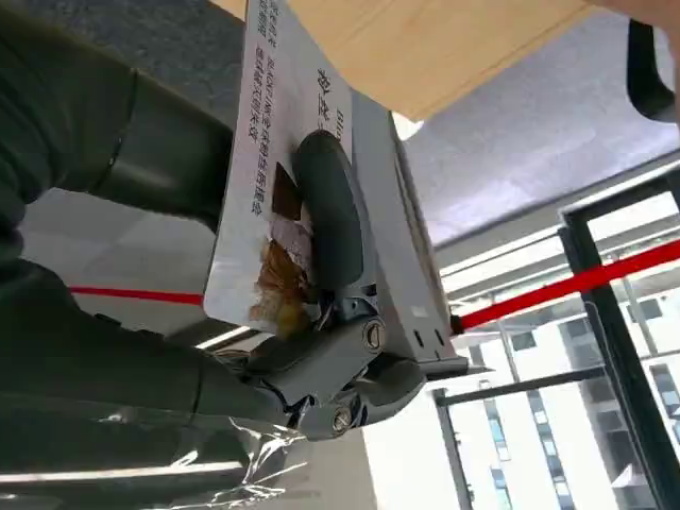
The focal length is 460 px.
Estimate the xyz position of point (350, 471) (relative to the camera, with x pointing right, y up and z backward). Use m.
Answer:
(0.061, -1.328, -2.800)

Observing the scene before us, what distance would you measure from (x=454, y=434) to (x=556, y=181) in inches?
82.62

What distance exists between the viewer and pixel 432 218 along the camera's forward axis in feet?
10.101

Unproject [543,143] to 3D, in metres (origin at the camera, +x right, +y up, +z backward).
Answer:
(1.082, 0.591, -2.430)

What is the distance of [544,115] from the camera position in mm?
2167

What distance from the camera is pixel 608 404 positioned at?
9.841 ft

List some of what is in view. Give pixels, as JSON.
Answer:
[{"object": "card", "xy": [281, 203]}]

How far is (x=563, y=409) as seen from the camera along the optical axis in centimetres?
318.1

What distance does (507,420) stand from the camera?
11.242 ft

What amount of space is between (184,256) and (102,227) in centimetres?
56.6

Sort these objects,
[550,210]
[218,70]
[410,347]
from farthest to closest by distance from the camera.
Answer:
[550,210]
[218,70]
[410,347]

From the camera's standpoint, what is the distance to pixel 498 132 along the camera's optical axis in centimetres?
222.8

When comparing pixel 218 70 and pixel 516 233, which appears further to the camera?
pixel 516 233

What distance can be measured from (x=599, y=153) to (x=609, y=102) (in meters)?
0.556

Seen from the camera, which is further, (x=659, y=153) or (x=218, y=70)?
(x=659, y=153)

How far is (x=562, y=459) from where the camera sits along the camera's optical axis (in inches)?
122.40

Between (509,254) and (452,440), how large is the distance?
5.044 feet

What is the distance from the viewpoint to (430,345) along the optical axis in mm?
1176
